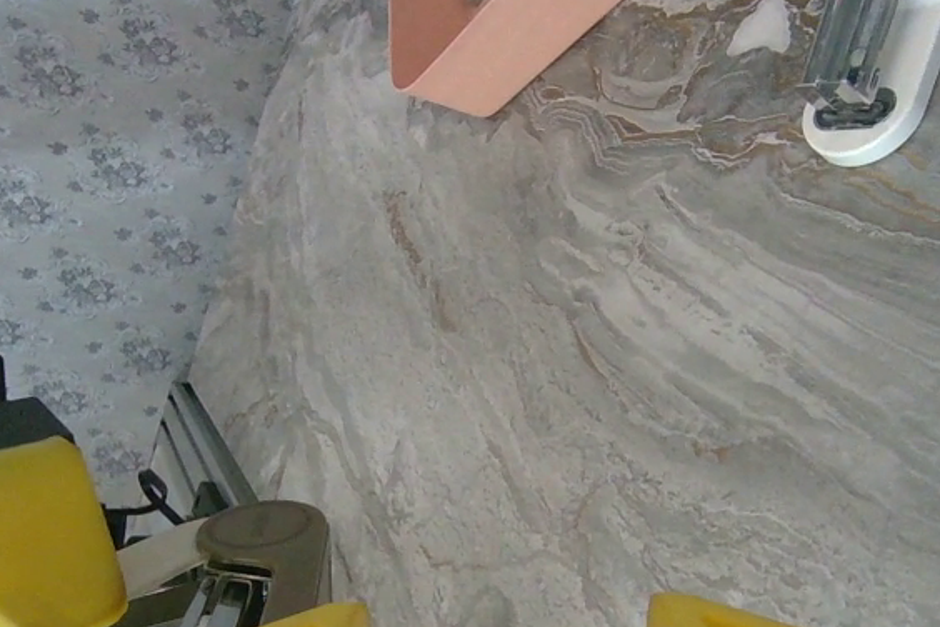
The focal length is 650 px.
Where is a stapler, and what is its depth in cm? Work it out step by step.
Position in the image: (884, 35)
Edge pixels: (813, 45), (934, 83)
Size in the image = sqrt((934 - 813)^2 + (83 - 45)^2) = 127 px
Real size ≈ 2.9 cm
Distance from the camera = focal length * real size / size in the image = 650 * 2.9 / 127 = 14.8 cm
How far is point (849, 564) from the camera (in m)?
0.150
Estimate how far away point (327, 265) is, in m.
0.418
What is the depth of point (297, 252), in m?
0.465
